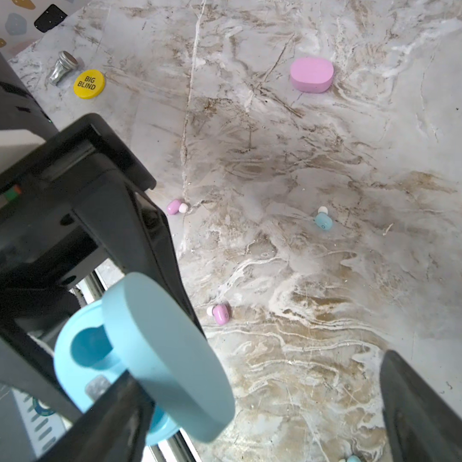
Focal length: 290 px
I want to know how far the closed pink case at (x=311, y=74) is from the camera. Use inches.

15.6

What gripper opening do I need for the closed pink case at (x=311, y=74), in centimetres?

5.9

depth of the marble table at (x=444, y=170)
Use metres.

0.359

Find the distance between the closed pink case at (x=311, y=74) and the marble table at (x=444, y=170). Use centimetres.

20.7

